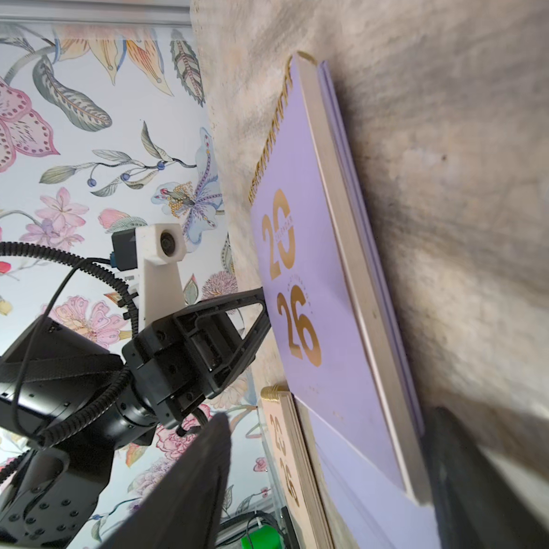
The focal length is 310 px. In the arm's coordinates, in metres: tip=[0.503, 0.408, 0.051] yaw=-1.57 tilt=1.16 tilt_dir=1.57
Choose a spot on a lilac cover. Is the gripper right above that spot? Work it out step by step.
Lilac cover: pixel (337, 388)
Where the gripper would land: (370, 416)
Error right in the picture ≈ -0.024 m
Error up in the picture ≈ -0.012 m (measured parallel to the ground, though from here the point appears above the landing spot)
Picture right, in the arm's axes = (cos(yaw), sin(yaw)) = (cos(-1.57), sin(-1.57)) = (0.001, -1.000)
Picture up, in the arm's axes = (-sin(yaw), cos(yaw)) = (1.000, 0.001)
Move = error right × picture right + error up × picture up = -0.024 × (0.001, -1.000) + (-0.012) × (1.000, 0.001) = (-0.012, 0.024) m
Goal = tip + move = (0.503, 0.408) + (-0.012, 0.024) = (0.491, 0.432) m
Distance to move = √((-0.012)² + 0.024²) = 0.027 m
Lined up (within 0.02 m)? 0.027 ≥ 0.02, so no
